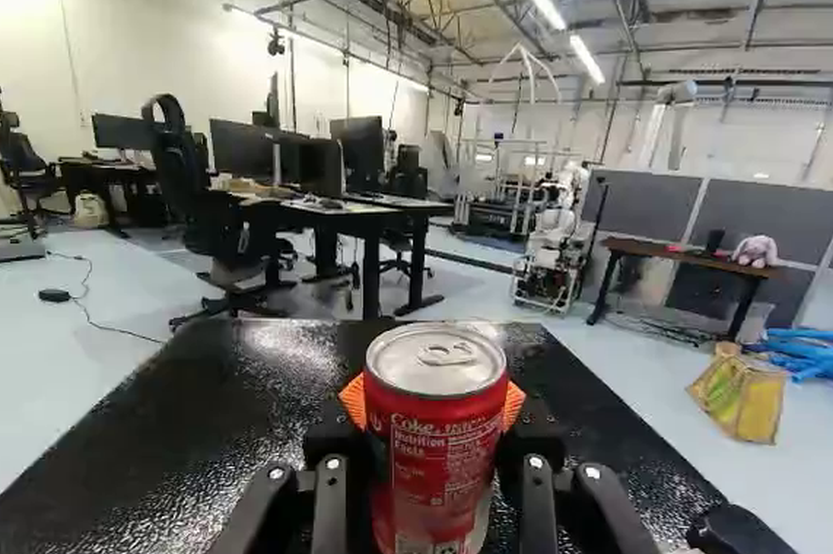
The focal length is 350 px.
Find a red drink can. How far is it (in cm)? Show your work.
Location: (436, 468)
Endpoints: (377, 451), (493, 451)
Span in the image = 493 - 377 = 116 px
Physical span: about 4.5 cm
Distance from the camera = focal length * physical span / span in the image = 350 * 4.5 / 116 = 13.6 cm
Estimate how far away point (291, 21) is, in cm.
495.4
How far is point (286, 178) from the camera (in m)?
2.455
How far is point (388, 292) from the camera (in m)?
3.037
